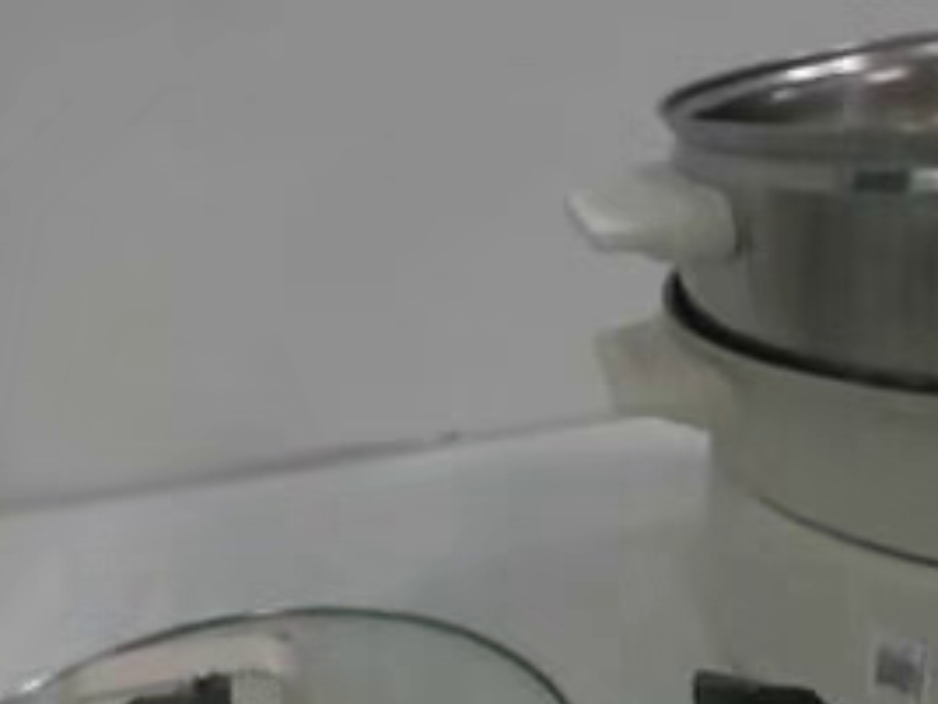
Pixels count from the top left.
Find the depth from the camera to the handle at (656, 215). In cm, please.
36.8 cm from the camera.

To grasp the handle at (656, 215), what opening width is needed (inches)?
Approximately 2.1 in.

